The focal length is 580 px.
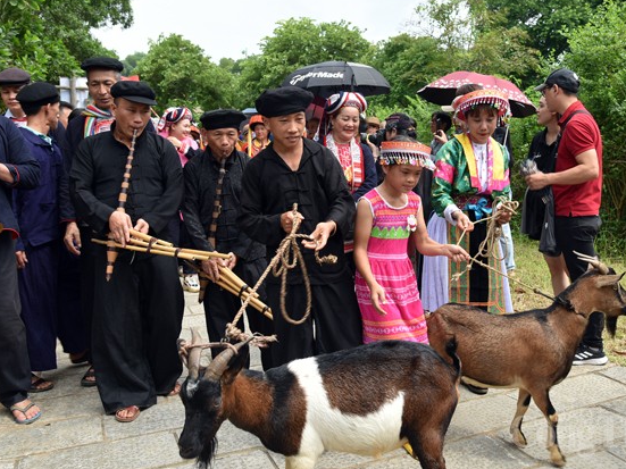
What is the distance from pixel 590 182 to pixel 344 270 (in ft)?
7.52

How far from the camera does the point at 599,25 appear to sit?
912 cm

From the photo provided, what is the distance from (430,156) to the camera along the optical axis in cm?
349

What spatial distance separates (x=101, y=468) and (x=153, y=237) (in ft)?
4.77

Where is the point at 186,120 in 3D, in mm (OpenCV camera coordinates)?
(-1902, -1719, 8829)

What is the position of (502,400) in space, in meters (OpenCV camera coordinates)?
(1.37, 1.20, 4.22)

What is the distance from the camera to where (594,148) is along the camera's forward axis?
4463 millimetres

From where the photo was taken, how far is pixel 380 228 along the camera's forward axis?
3.58m

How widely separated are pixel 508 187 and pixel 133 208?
2776 millimetres

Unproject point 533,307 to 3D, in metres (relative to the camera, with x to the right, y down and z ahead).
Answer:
(2.40, 0.79, 6.32)

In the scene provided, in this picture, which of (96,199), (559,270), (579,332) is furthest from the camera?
(559,270)

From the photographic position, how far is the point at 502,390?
4.42m

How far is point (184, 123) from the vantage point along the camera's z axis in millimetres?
8729

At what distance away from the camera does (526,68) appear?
73.8 feet

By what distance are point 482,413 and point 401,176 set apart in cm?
178

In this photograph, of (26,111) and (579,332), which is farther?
(26,111)

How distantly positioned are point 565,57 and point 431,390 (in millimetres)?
8302

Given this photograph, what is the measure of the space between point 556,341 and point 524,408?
1.57ft

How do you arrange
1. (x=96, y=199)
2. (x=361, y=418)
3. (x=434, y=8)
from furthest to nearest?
(x=434, y=8) → (x=96, y=199) → (x=361, y=418)

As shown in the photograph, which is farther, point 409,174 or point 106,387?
point 106,387

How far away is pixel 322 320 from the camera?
3.64 m

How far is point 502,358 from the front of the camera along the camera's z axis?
337 centimetres

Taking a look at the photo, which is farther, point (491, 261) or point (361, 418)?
point (491, 261)
